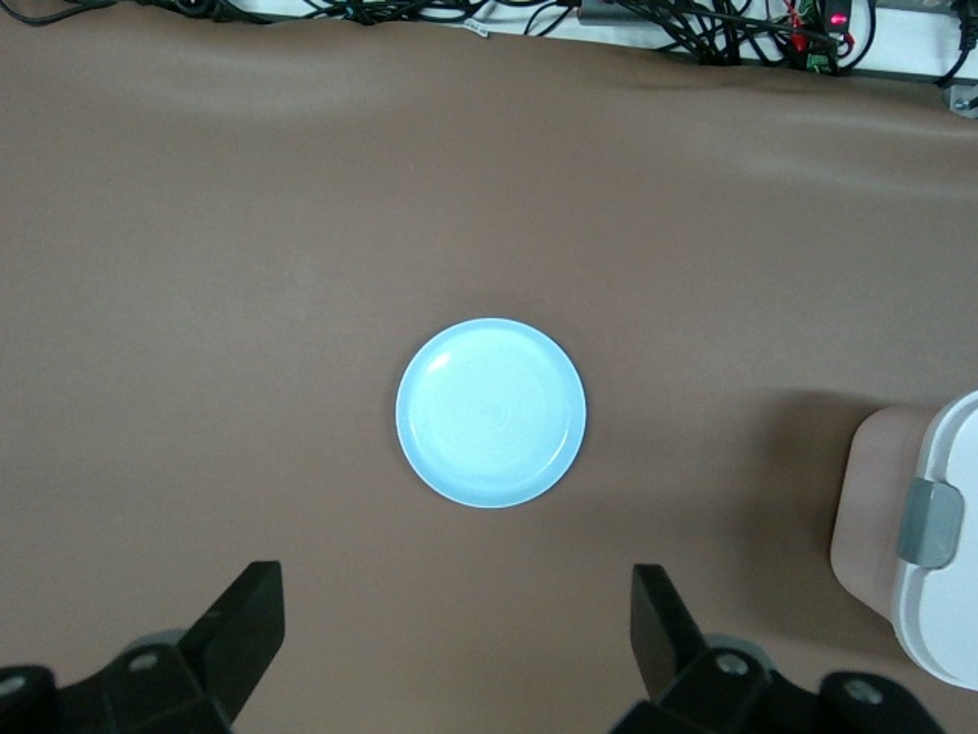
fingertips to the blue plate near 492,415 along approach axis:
43.0 centimeters
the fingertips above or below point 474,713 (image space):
above
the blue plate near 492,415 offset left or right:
0.8 centimeters to the right
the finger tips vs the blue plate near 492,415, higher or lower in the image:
lower
